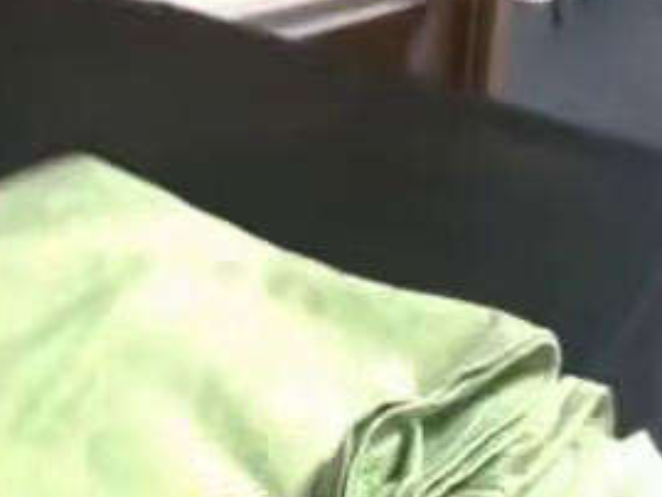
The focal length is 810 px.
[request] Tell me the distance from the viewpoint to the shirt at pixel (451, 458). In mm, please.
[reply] 242
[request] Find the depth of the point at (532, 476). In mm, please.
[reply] 240
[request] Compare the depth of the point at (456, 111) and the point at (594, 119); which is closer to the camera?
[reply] point at (456, 111)
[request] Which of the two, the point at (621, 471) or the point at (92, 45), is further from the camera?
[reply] point at (92, 45)
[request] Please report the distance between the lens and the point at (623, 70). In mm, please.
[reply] 3619
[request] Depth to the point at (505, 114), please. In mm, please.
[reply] 576
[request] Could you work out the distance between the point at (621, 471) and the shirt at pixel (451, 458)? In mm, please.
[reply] 56
